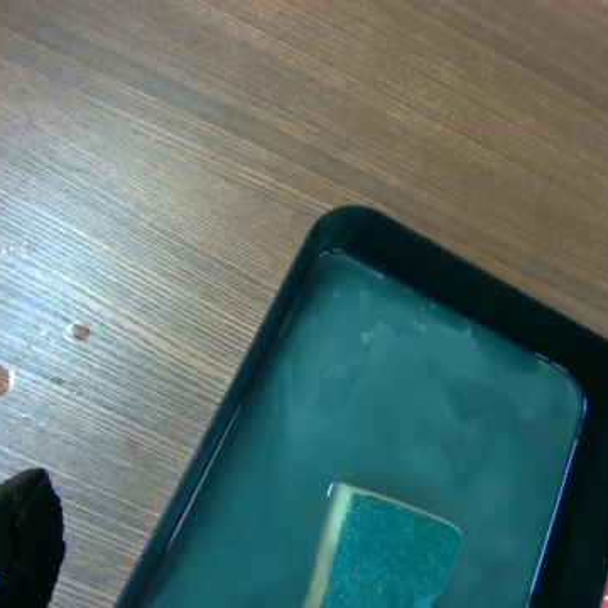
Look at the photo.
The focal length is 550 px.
The hand is nearer to either the green sponge or the tray at (357,233), and that one is the green sponge.
